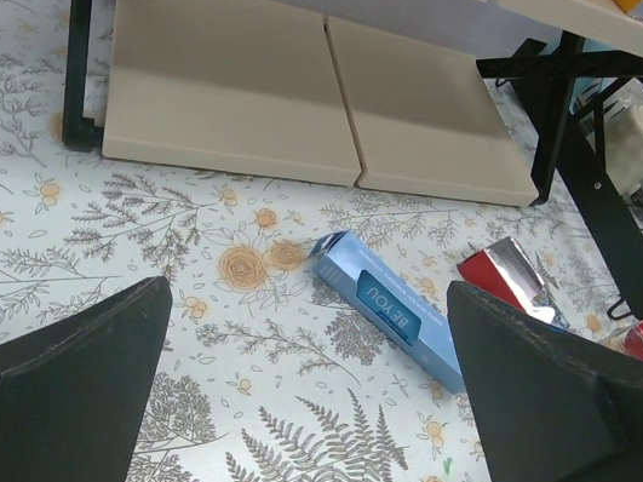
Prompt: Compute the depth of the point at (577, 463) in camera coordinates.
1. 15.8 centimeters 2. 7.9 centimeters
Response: 2

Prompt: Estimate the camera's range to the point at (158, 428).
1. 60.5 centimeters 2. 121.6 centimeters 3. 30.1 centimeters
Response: 3

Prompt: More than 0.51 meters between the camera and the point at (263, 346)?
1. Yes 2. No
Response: 2

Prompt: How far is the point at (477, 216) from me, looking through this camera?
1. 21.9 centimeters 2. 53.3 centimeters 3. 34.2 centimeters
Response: 2

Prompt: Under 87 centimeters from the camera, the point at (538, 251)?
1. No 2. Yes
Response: 2

